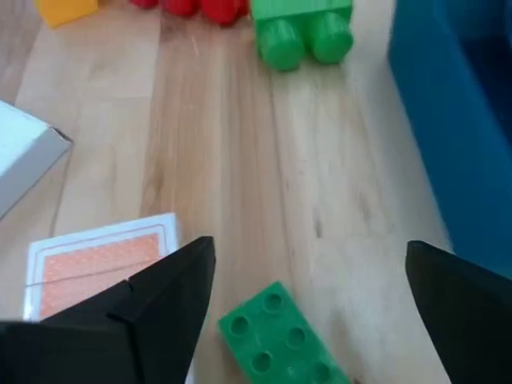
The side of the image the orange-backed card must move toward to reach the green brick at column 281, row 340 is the right.
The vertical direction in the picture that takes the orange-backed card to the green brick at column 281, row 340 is down.
